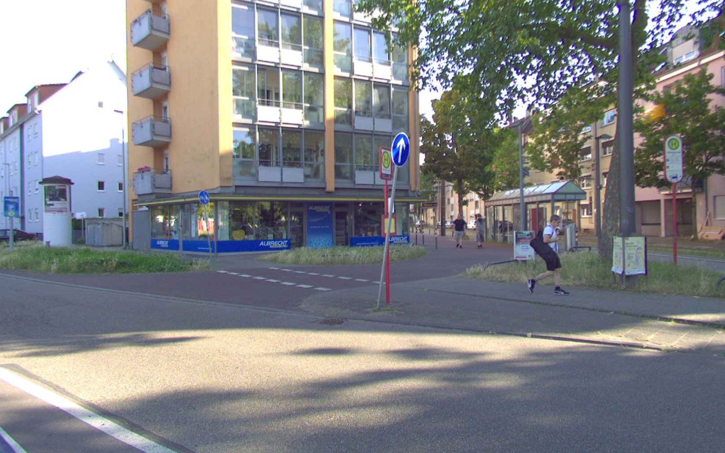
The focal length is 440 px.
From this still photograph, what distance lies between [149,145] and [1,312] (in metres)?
18.0

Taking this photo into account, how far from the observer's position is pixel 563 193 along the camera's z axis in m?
20.8

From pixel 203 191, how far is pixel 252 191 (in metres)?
2.60

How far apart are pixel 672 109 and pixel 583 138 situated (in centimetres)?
1746

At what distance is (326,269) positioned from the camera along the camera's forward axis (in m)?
15.5

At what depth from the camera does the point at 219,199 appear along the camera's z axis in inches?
758

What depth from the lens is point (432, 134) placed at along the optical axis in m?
32.6

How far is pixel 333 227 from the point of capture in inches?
924

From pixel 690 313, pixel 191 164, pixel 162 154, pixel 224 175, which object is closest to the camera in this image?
pixel 690 313

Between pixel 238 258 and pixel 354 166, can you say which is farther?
pixel 354 166

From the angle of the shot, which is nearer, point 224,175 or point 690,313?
point 690,313

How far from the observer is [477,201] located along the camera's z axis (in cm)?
7588

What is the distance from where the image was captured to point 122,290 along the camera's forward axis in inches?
435

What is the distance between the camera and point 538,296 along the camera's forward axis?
950 cm

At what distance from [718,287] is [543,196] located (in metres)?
12.1

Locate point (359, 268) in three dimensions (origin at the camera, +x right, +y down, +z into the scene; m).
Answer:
(-0.11, 1.46, 15.85)

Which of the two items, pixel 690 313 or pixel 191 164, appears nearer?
pixel 690 313

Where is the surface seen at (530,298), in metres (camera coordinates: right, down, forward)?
(3.40, 1.42, 9.24)

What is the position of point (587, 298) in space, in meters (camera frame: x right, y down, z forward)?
(4.59, 1.42, 9.38)

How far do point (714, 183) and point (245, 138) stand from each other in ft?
101

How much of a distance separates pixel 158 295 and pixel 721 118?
31.4 m

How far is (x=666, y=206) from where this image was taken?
35426 mm

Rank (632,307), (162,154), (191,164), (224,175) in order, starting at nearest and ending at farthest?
(632,307) < (224,175) < (191,164) < (162,154)
